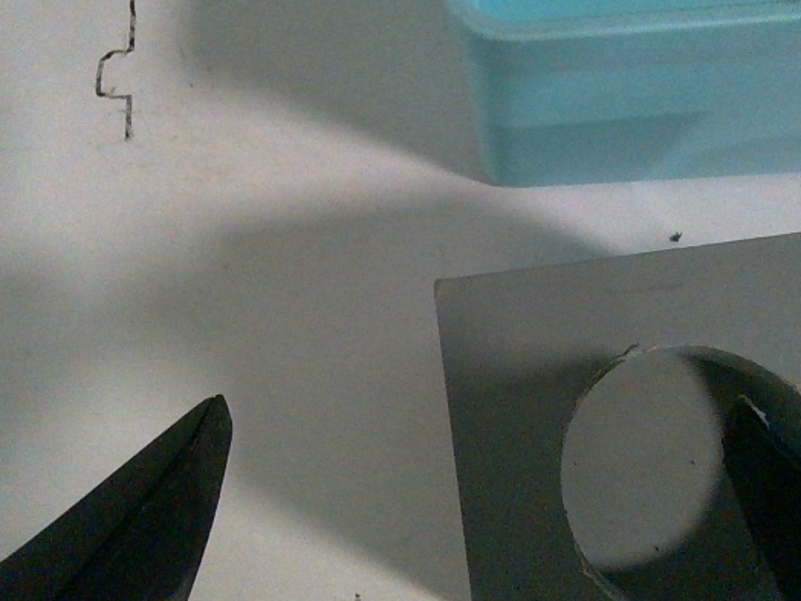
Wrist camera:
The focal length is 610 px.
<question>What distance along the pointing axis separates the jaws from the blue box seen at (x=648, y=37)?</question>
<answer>That'd be 41 mm.</answer>
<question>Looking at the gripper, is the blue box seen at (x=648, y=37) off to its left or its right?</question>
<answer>Right, I think.</answer>
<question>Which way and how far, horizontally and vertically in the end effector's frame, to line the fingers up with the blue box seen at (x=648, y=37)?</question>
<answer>Go 35 mm right and 51 mm up.</answer>
